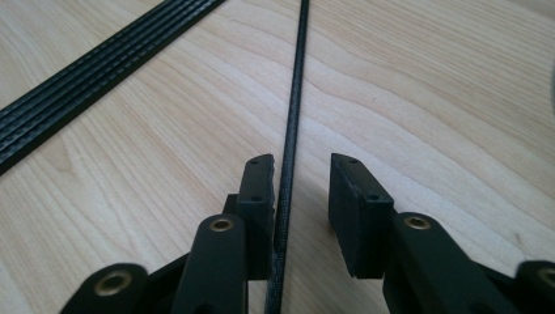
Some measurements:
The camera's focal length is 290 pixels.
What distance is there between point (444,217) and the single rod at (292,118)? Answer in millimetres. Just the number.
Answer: 73
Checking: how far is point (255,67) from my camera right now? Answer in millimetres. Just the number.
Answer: 144
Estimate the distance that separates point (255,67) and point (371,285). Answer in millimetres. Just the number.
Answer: 110
